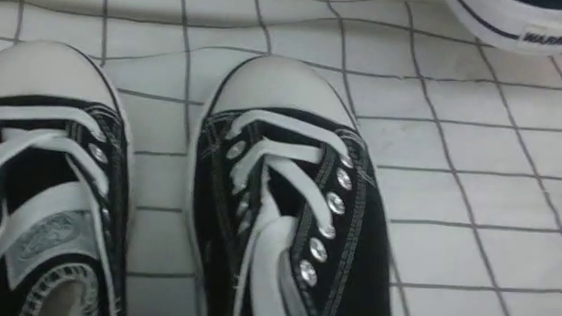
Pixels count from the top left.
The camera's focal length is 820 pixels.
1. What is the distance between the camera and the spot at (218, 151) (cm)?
35.6
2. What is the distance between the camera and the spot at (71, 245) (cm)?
25.3
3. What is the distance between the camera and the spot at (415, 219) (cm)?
42.2
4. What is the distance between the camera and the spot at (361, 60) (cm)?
51.4
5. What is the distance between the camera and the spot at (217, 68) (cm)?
47.5
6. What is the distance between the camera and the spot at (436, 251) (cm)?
40.9
